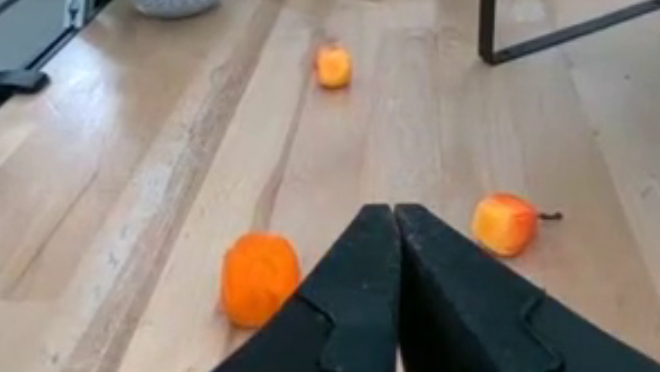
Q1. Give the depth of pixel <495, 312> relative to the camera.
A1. Around 7.2 centimeters.

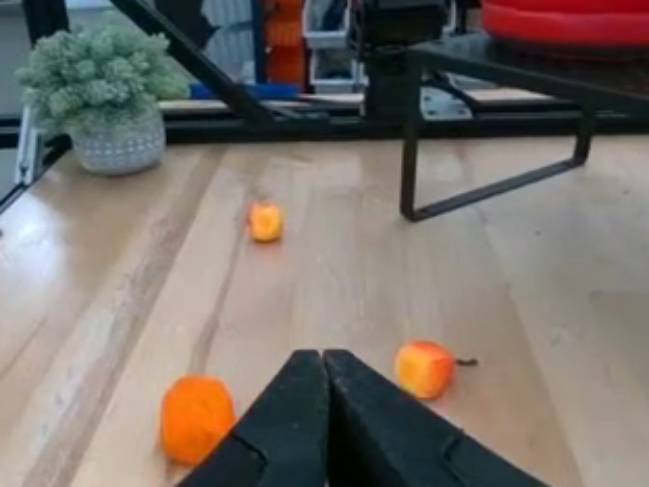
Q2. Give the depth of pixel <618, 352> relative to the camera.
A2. Around 39.6 centimeters.

